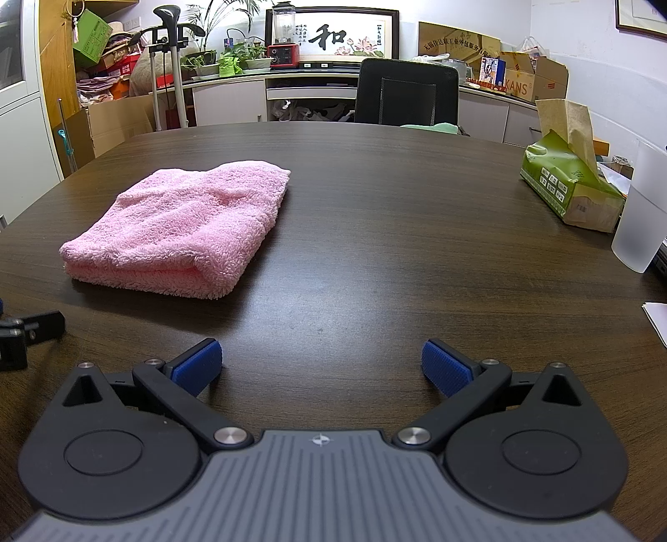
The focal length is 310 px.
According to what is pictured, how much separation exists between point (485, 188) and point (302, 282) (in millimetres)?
258

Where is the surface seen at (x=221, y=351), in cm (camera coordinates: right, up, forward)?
(-4.9, -3.8, 13.9)

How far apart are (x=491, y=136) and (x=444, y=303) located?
1.561 meters

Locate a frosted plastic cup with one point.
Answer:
[640, 208]

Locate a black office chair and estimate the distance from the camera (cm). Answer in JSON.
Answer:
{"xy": [406, 91], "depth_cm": 110.4}

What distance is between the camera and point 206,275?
16.3 cm

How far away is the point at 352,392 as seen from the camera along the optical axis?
134 mm

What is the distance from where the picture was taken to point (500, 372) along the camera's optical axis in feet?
0.255

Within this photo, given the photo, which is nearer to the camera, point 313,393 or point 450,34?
point 313,393

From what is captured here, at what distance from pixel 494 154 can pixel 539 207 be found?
19.6 centimetres

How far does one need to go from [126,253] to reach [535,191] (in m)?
0.439

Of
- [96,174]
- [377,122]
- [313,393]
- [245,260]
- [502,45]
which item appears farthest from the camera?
[502,45]

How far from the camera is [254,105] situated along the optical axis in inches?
53.26

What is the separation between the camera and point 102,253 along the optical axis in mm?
172

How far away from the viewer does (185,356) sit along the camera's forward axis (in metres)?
0.103

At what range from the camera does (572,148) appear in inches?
10.46

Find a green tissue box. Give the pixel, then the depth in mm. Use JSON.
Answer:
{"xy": [571, 184], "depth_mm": 242}

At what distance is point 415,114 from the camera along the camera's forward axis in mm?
1147

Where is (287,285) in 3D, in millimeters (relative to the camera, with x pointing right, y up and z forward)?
(-22, -8, 190)

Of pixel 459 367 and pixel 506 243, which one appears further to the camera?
pixel 506 243

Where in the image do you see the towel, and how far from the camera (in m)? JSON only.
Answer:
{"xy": [179, 227], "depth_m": 0.200}
